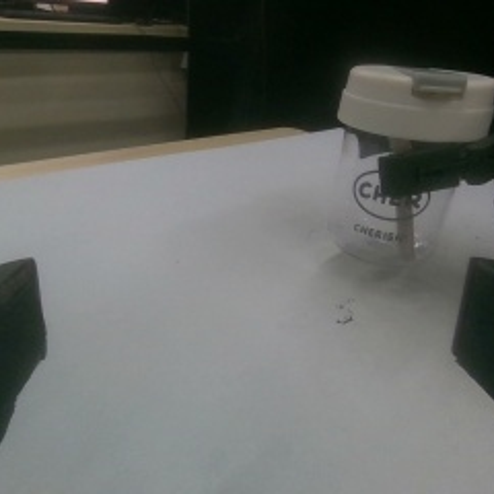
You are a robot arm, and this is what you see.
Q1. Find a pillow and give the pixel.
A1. I can't see the pillow here.

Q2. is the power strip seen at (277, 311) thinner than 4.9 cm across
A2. I can't find the power strip in this picture.

